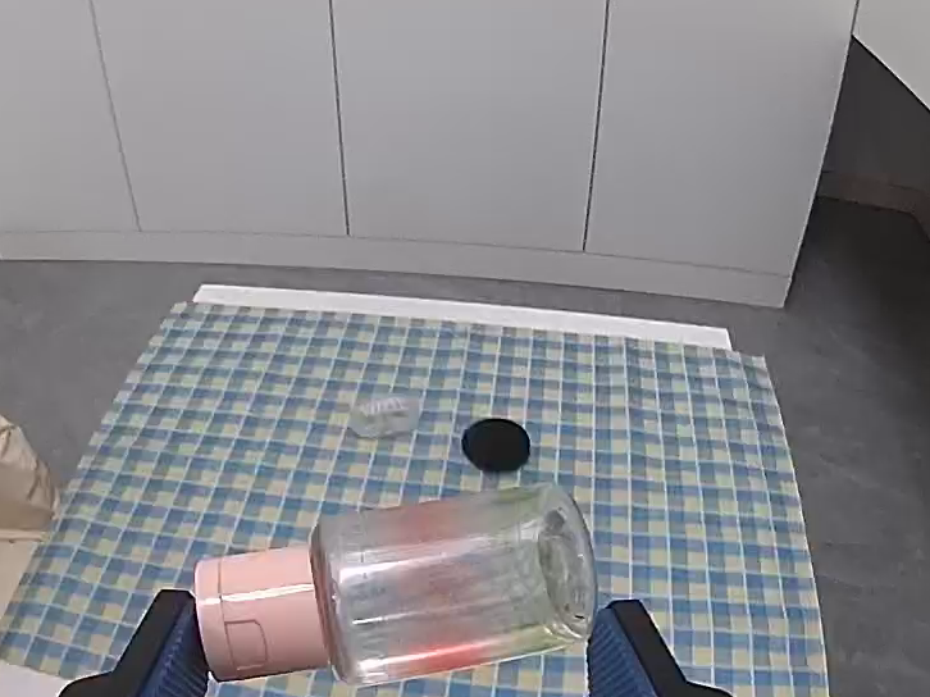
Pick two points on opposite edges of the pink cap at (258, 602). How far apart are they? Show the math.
Physical size ≈ 1.8 cm
Endpoints: (250, 552), (270, 675)
Size in the image = √((270 - 250)² + (675 - 552)²) = 125 px
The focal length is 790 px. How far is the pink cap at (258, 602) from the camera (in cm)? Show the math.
Depth = focal length × physical size / size in the image = 790 × 1.8 / 125 = 11.4 cm
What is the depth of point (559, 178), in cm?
139.1
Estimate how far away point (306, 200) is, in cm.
151.3
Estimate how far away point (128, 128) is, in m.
1.450
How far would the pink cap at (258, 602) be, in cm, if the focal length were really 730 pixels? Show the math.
Depth = focal length × physical size / size in the image = 730 × 1.8 / 125 = 10.5 cm
